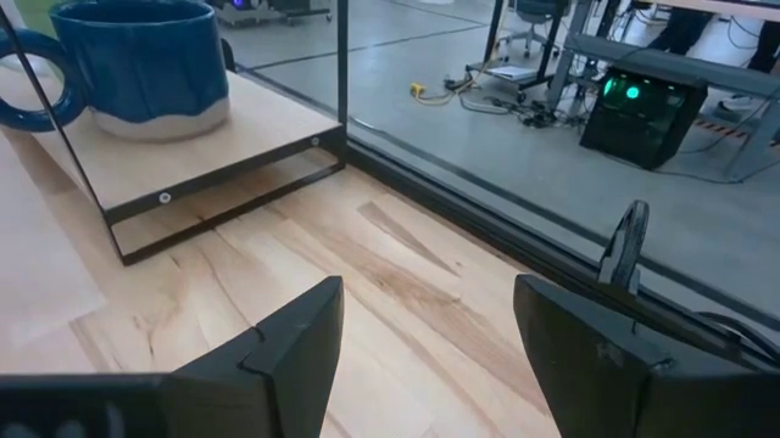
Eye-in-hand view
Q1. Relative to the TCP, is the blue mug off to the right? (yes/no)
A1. no

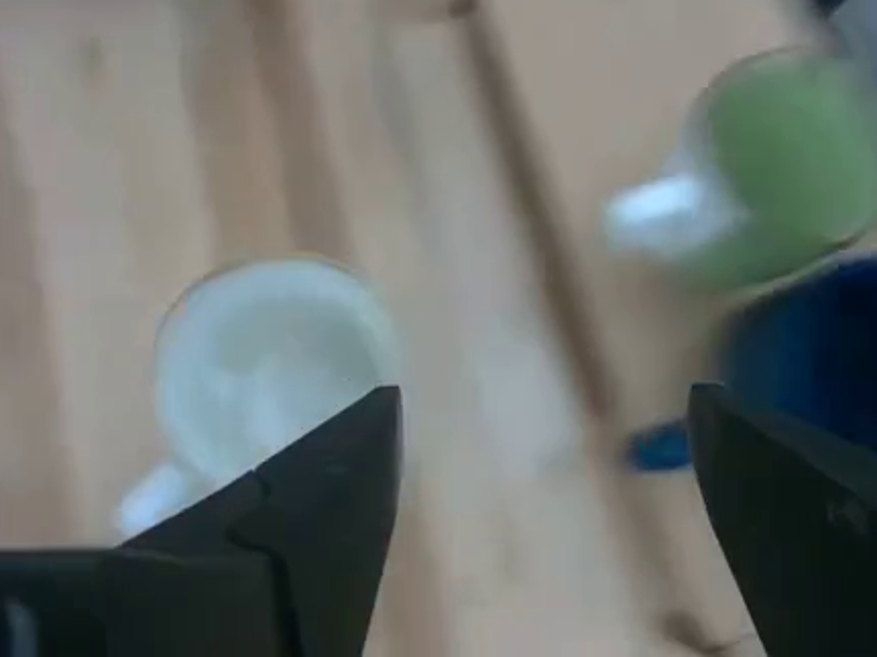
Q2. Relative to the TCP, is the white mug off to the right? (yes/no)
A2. no

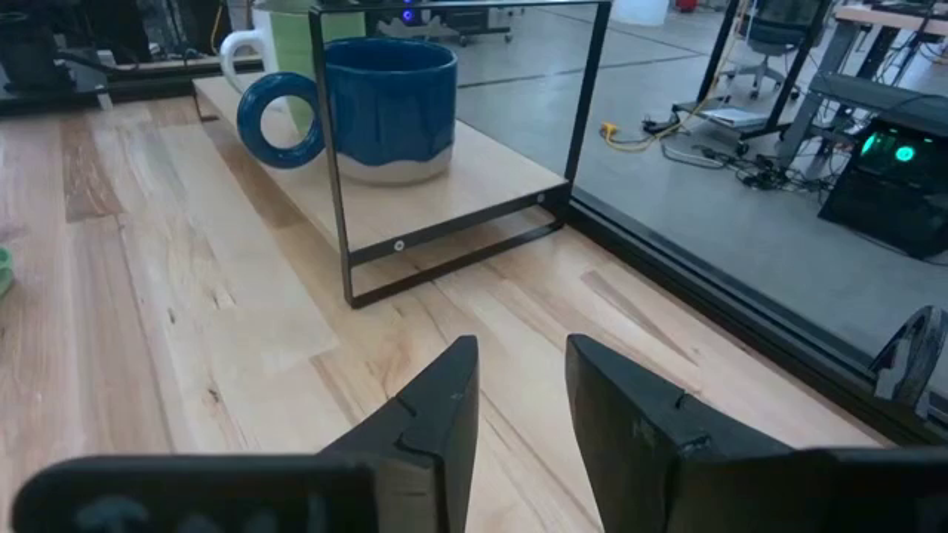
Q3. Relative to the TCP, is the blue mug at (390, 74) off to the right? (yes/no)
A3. no

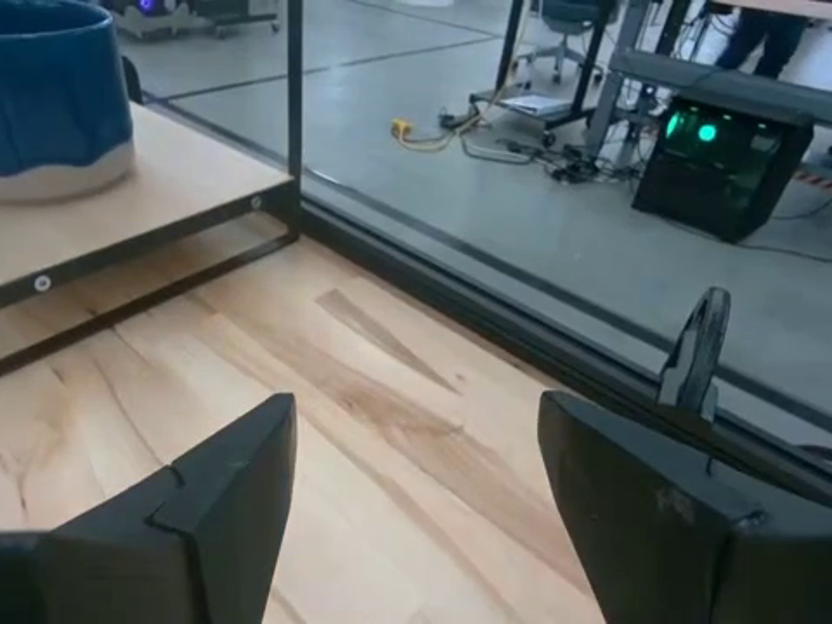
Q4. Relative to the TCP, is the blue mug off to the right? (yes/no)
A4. no

